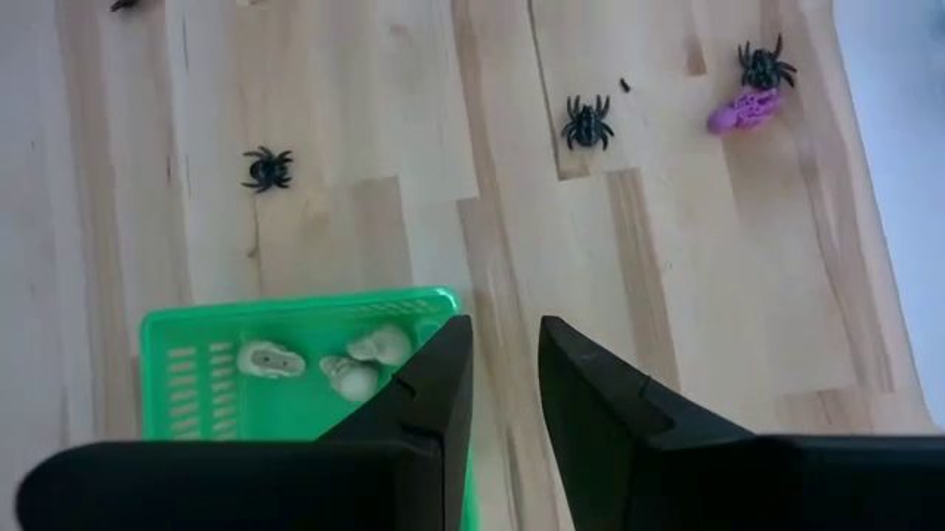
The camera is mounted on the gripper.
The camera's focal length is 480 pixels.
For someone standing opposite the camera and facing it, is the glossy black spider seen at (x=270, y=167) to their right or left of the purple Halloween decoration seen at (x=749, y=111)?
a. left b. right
b. right
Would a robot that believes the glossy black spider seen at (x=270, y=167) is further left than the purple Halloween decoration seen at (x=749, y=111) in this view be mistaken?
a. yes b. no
b. no
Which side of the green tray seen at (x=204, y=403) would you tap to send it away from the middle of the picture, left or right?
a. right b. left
a. right
